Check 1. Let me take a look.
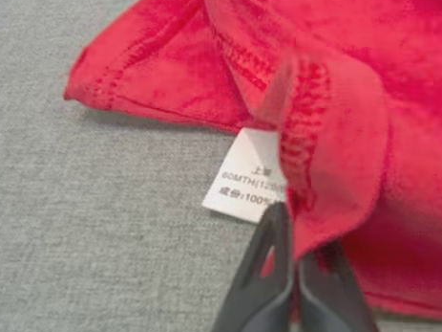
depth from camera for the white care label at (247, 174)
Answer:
About 135 millimetres.
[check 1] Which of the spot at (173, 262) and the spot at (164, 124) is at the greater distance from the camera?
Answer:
The spot at (164, 124).
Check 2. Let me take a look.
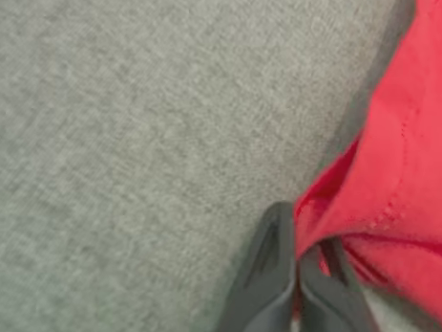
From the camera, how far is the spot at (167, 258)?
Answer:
About 93 millimetres.
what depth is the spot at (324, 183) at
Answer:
About 107 millimetres.
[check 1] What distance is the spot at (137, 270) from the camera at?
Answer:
About 127 millimetres.
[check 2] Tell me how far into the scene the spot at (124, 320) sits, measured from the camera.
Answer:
About 87 millimetres.
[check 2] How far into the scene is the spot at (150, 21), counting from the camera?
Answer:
About 110 millimetres.
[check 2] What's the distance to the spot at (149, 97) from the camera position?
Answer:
About 103 millimetres.
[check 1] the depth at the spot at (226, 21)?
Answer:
About 137 millimetres.
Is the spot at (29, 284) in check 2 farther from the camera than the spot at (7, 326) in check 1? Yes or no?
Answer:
No.
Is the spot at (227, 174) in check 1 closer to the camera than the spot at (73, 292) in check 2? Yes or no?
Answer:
No.
